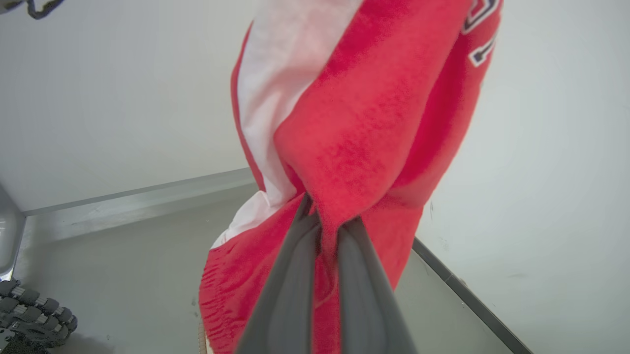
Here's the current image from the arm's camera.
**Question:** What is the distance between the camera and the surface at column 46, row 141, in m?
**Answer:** 0.491 m

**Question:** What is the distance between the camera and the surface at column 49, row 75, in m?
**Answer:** 0.435 m

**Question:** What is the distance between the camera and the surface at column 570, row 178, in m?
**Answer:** 0.385 m

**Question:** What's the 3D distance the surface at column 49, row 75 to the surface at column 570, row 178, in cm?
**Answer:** 95.9 cm

